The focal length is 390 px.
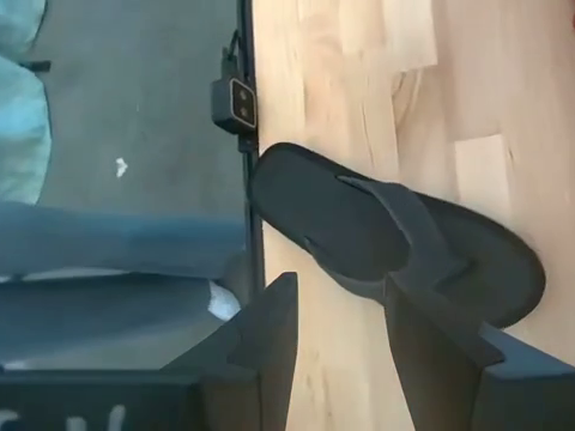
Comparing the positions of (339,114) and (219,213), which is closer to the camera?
(339,114)

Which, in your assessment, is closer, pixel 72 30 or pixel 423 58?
pixel 423 58

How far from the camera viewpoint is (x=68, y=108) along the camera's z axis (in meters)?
1.804

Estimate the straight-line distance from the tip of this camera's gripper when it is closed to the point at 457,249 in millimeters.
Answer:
238

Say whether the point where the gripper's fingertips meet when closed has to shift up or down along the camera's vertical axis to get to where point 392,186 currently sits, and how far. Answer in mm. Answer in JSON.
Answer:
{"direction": "up", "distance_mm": 44}

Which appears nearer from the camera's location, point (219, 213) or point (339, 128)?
point (339, 128)

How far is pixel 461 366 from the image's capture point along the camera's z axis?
6.2 centimetres

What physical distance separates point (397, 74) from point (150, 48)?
1535 mm

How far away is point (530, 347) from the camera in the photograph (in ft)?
0.203

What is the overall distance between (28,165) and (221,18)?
108.4 cm

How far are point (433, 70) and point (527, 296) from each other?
0.724 feet

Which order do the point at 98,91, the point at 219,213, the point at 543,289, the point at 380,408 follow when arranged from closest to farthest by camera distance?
1. the point at 543,289
2. the point at 380,408
3. the point at 219,213
4. the point at 98,91

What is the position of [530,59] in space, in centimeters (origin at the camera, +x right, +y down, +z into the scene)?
(21.5, -13.9, 33.0)

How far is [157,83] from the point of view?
5.258ft

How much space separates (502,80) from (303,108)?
19.2 cm

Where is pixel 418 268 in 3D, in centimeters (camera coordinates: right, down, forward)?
(9.9, 4.0, 28.7)

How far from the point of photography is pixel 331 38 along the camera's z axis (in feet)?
1.342

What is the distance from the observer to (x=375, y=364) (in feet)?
1.167

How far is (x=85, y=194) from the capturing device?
5.584 feet

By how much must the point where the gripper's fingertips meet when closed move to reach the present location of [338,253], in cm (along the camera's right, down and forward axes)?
(2.9, 1.4, 23.2)

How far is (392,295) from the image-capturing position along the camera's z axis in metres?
0.096

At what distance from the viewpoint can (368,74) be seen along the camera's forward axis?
38.8 centimetres

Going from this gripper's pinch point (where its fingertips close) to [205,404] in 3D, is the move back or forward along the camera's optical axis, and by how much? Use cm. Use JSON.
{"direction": "back", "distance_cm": 7.3}

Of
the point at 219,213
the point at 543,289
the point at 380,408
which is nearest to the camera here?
the point at 543,289

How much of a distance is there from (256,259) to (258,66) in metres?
0.217

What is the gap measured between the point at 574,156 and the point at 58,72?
2.122 metres

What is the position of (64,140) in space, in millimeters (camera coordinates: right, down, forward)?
(-1003, -337, 1795)
